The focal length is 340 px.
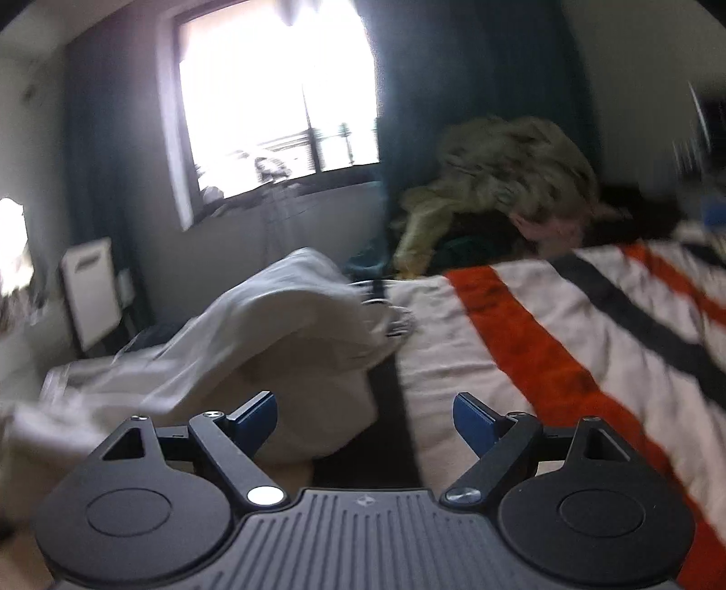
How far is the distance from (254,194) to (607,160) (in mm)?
2073

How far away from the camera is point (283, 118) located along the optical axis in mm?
1562

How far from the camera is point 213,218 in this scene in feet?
5.176

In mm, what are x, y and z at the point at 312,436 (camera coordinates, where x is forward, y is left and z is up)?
(254, 44, -94)

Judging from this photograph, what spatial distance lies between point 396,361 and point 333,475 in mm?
172

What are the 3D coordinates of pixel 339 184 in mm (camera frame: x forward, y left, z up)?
(1651, 151, 682)

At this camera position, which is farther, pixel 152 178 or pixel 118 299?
pixel 152 178

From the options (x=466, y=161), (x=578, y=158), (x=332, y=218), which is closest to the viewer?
(x=578, y=158)

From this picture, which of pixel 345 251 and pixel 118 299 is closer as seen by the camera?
pixel 118 299

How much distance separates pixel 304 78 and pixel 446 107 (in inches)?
30.60

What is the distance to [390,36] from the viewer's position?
4.125ft

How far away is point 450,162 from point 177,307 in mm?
1612

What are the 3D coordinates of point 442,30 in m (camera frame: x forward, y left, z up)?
(1.274, -0.391, 1.512)

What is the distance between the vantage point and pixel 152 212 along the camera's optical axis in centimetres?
151.0

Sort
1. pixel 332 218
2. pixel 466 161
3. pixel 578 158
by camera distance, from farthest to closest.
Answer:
pixel 332 218
pixel 466 161
pixel 578 158

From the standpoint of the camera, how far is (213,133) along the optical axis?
1.535 m

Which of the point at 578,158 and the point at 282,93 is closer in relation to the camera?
the point at 578,158

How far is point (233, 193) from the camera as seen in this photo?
5.466 ft

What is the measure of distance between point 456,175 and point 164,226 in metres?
1.515

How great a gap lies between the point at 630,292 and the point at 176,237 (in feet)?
6.221

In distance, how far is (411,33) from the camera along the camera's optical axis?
1.264 metres

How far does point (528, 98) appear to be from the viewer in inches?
56.40

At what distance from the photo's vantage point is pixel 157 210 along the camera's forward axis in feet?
4.973
